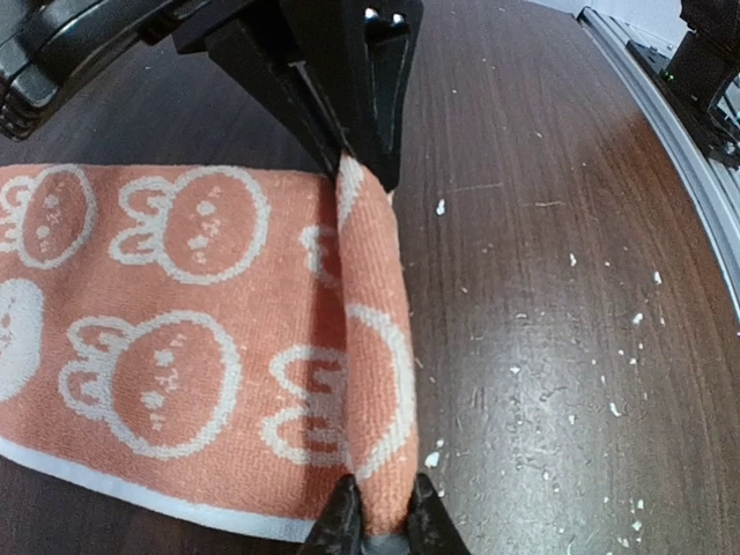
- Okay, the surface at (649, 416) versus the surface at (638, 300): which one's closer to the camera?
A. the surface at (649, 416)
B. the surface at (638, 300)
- A
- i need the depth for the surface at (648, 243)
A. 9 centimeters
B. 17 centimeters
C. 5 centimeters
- B
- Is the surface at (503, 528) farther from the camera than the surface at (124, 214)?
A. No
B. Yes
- A
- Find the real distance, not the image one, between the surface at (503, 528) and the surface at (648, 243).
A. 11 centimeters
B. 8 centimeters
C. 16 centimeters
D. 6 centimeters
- C
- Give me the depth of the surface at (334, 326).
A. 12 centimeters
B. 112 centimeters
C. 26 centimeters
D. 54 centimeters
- A
